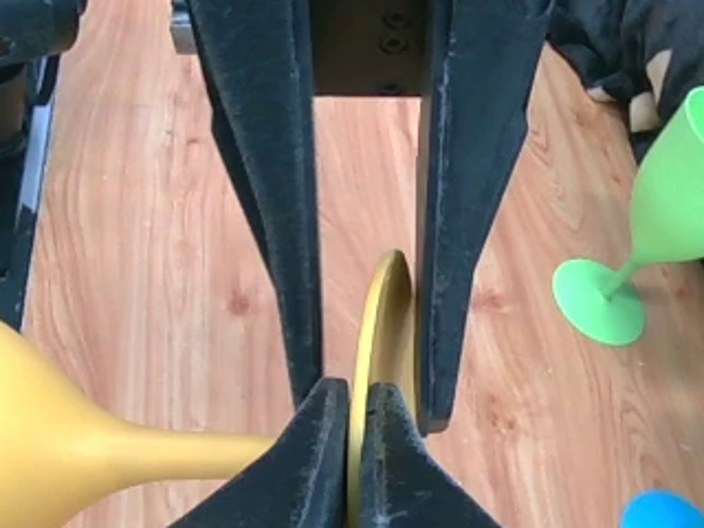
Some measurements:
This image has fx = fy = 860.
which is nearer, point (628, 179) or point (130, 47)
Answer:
Point (130, 47).
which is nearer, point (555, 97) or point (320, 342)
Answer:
Point (320, 342).
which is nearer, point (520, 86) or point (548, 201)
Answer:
Point (520, 86).
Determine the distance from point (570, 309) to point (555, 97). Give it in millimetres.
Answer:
About 241 mm.
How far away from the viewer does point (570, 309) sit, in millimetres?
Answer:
About 589 mm.
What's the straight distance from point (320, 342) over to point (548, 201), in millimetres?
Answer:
About 532 mm.
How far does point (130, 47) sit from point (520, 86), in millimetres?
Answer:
About 520 mm.
